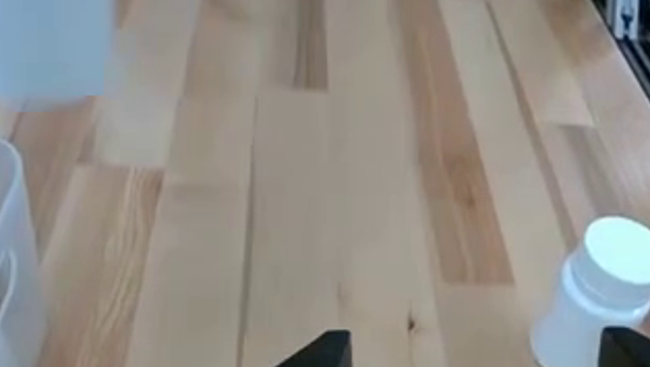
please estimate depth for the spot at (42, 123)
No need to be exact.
15 inches.
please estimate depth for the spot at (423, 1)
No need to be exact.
21 inches.
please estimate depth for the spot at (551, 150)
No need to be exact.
16 inches.
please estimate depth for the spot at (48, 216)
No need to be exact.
13 inches.
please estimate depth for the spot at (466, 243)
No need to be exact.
14 inches.
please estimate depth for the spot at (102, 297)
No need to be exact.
12 inches.
